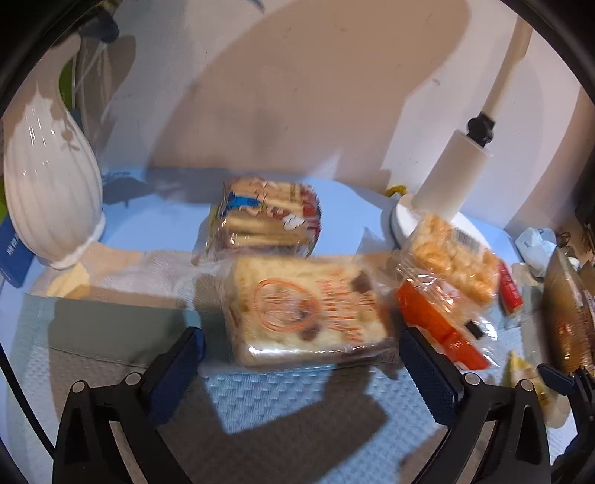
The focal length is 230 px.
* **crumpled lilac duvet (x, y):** No crumpled lilac duvet in this image.
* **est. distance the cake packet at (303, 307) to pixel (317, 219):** 0.074 metres.
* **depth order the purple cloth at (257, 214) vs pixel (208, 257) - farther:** Not in frame.
